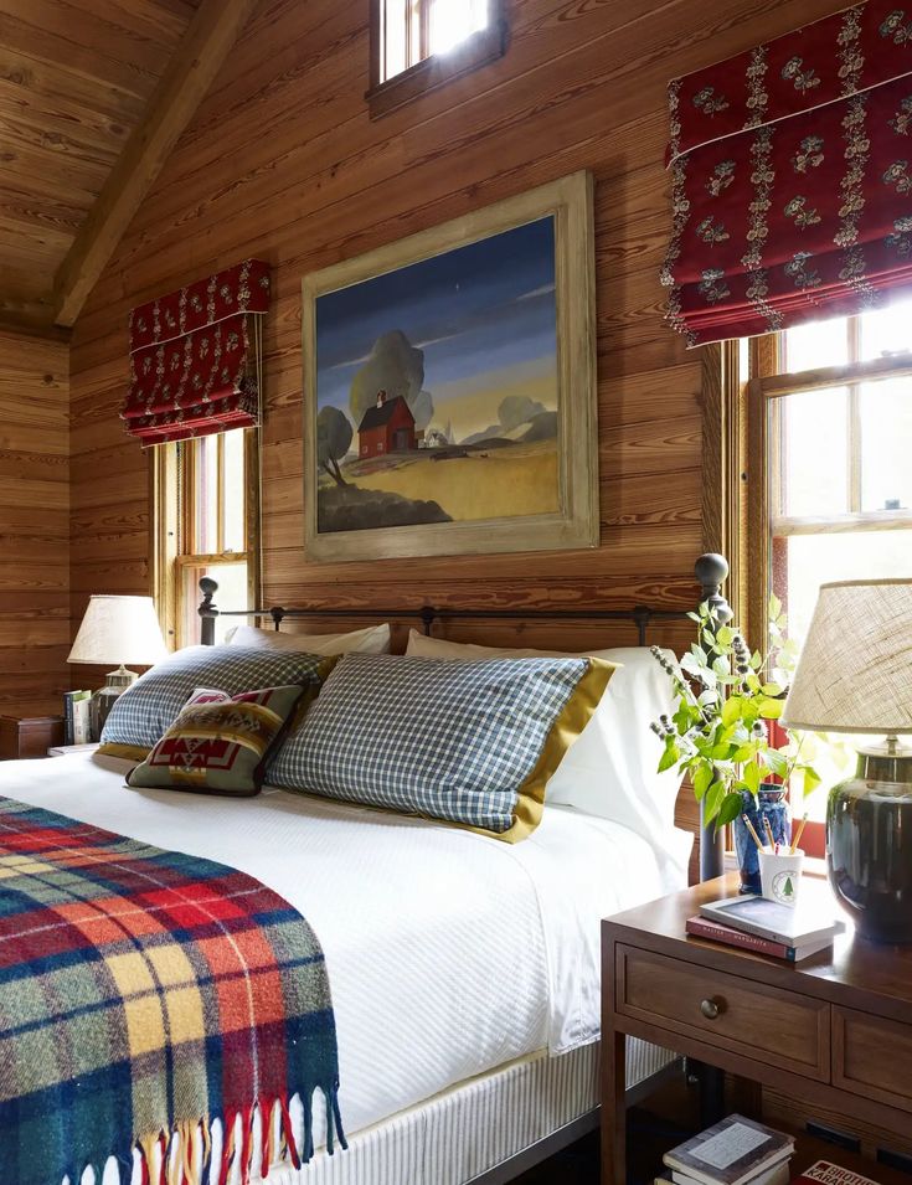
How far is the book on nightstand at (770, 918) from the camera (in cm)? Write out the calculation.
Edge pixels: (699, 914), (842, 925)
Actual size ≈ 22.2 cm
Size in the image = √((842 − 699)² + (925 − 914)²) = 143 px
Focal length ≈ 1070 px
Distance from the camera = focal length × actual size / size in the image = 1070 × 22.2 / 143 = 166.1 cm
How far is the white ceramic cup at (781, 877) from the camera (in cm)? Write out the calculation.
Edge pixels: (783, 851), (783, 904)
Actual size ≈ 8.7 cm
Size in the image = 904 − 851 = 53 px
Distance from the camera = focal length × actual size / size in the image = 1070 × 8.7 / 53 = 175.6 cm
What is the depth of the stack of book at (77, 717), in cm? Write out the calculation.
Edge pixels: (77, 690), (77, 745)
Actual size ≈ 20.0 cm
Size in the image = 745 − 690 = 55 px
Distance from the camera = focal length × actual size / size in the image = 1070 × 20.0 / 55 = 389.1 cm
